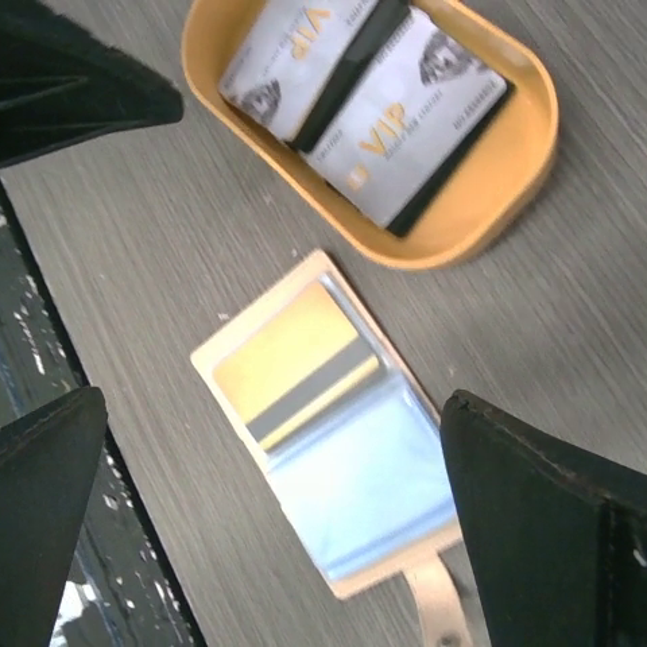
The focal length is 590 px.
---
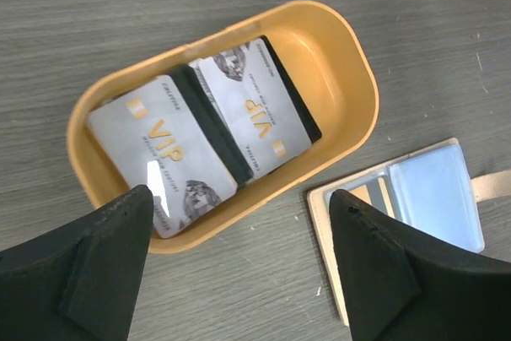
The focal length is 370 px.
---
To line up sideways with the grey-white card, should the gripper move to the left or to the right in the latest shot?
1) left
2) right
1
